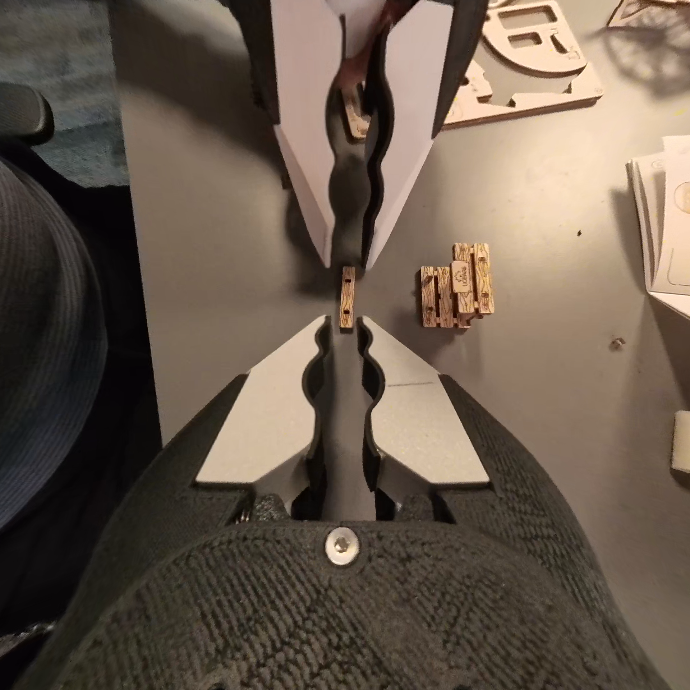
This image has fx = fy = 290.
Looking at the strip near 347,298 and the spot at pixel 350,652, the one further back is the strip near 347,298.
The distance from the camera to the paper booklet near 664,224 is 15.4 cm.
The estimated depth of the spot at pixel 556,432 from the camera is 14.3 cm.
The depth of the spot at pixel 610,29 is 20.5 cm.
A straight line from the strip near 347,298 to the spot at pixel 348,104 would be 13.6 cm long.
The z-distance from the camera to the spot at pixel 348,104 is 18.8 cm.
